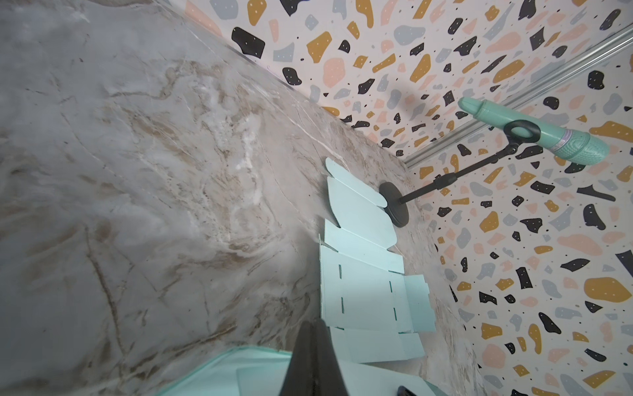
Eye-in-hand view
Q: In this picture, how far from the camera is point (280, 198)?
A: 12.1 inches
Q: How far is point (344, 253) from me, looking through this camera?
A: 14.1 inches
Q: Looking at this photo, is point (380, 237) or point (535, 262) farther from where the picture was taken?
A: point (535, 262)
Q: Which is farther from the spot the photo was taken from, point (394, 266) or point (540, 274)?
A: point (540, 274)
Q: From the camera, how far is point (530, 243)?
A: 24.0 inches
